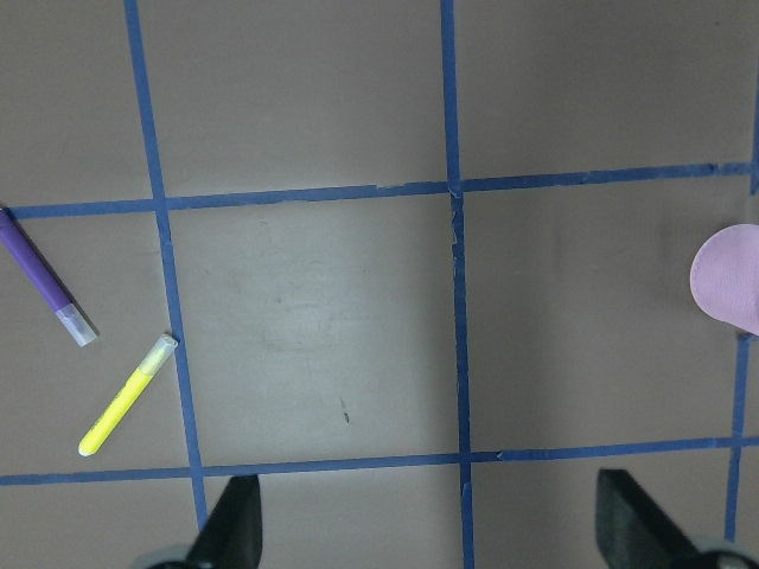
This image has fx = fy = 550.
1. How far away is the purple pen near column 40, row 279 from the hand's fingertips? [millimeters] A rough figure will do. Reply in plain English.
421 millimetres, roughly.
